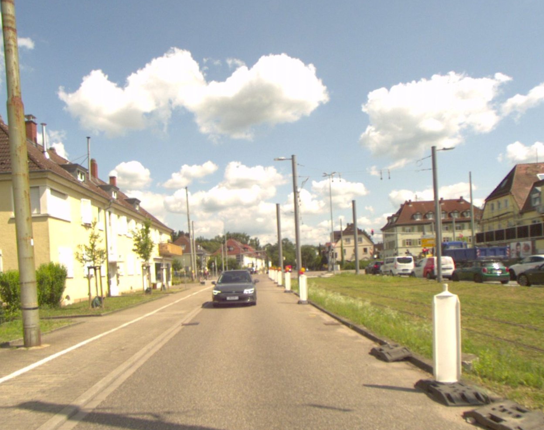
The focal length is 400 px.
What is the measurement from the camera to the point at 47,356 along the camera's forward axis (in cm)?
733

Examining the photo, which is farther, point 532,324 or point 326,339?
point 532,324

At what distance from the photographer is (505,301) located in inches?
623

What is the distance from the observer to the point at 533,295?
1630 cm

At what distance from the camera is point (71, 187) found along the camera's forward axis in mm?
20109

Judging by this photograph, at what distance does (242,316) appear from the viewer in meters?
12.9

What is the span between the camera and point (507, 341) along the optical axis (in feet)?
28.1

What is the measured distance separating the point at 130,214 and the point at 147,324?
19626 mm

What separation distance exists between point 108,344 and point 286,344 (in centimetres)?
415

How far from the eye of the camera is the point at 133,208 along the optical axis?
33611 mm

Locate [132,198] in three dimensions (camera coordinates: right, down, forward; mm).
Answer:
(-13031, -1444, 36053)

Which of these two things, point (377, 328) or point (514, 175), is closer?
point (377, 328)

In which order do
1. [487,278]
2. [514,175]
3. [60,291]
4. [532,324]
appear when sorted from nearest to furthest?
[532,324], [60,291], [487,278], [514,175]

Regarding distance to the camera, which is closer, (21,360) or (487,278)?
(21,360)

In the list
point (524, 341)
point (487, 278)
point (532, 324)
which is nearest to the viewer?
point (524, 341)

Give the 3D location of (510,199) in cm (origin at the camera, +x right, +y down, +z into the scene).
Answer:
(2806, -150, 5094)

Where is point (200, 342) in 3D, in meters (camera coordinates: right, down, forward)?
(-1.70, 2.93, 8.72)

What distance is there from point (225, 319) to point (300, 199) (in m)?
14.8

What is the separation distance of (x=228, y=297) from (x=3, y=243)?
11315 mm

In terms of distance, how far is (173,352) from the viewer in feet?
25.1

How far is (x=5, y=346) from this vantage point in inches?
333

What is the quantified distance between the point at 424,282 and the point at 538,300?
11.9 meters

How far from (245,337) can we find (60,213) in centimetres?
1463
